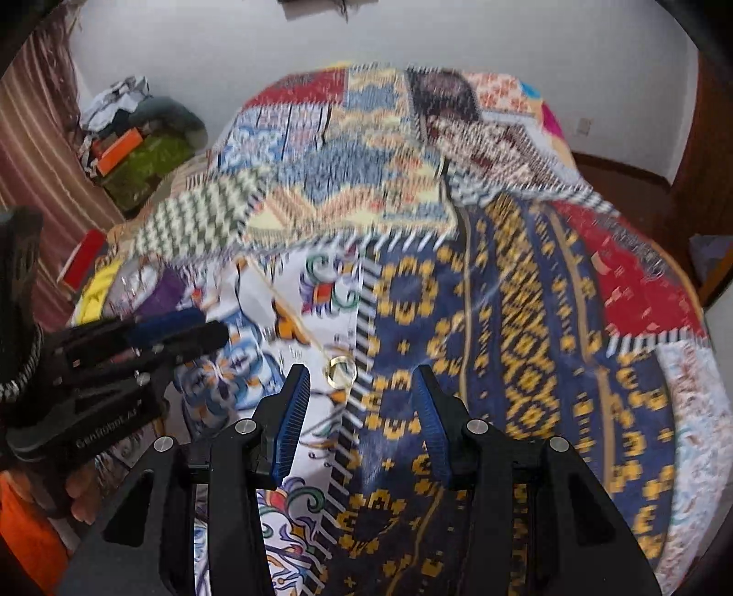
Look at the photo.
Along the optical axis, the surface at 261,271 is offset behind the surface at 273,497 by 0.071 meters.
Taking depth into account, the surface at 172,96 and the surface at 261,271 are 1.742 meters apart.
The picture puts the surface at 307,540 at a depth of 0.112 meters.
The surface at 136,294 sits 0.223 meters from the camera.
